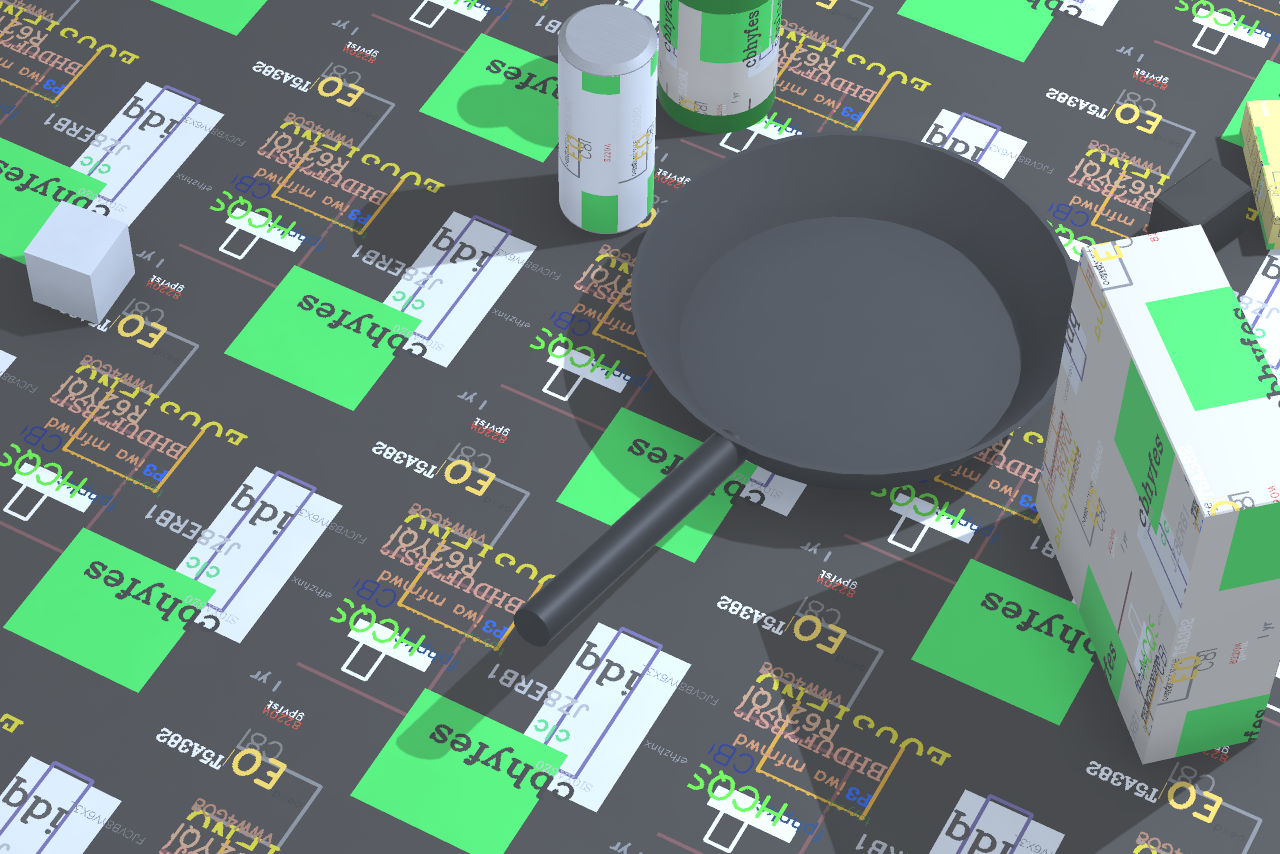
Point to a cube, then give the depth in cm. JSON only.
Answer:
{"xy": [79, 262], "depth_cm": 179.1}

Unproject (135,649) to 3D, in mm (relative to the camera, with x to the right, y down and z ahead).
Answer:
(-255, 112, 1686)

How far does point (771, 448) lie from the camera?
5.797 ft

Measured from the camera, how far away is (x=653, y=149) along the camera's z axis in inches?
72.14

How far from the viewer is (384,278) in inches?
72.48

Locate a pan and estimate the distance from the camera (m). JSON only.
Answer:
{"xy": [833, 328], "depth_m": 1.818}

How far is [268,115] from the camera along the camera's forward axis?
6.284 feet

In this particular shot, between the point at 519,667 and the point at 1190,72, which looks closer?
the point at 519,667

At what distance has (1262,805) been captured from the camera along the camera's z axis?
5.380 feet

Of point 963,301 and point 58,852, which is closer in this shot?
point 58,852

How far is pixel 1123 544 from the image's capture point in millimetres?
1614

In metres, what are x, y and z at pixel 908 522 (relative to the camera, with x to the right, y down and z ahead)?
(0.140, 0.050, 1.743)

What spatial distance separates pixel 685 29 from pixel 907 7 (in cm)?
18.3

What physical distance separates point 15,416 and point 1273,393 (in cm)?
66.9

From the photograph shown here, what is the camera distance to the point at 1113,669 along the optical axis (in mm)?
1670

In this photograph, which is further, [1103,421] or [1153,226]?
[1153,226]

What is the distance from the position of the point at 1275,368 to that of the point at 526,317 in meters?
0.41

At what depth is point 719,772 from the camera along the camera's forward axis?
164.7cm

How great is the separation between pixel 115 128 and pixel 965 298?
494mm
